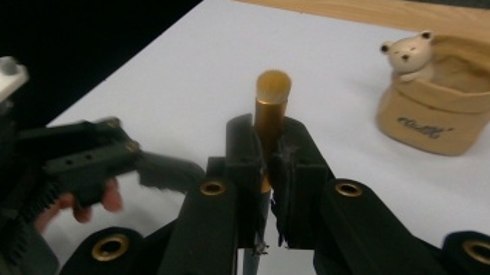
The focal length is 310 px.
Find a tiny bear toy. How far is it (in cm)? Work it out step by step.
Location: (409, 52)
Opposite edges: (406, 38), (409, 80)
Size in the image = sqrt((409 - 406)^2 + (80 - 38)^2) = 42 px
Actual size: about 3.1 cm
Distance from the camera = focal length * actual size / size in the image = 310 * 3.1 / 42 = 22.9 cm
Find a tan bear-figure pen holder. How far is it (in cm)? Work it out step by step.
Location: (455, 72)
Opposite edges: (433, 152), (454, 36)
Size in the image = sqrt((454 - 433)^2 + (152 - 36)^2) = 118 px
Actual size: about 9.6 cm
Distance from the camera = focal length * actual size / size in the image = 310 * 9.6 / 118 = 25.2 cm
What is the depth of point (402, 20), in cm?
41.7
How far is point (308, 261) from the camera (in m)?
0.23
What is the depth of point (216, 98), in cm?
38.1
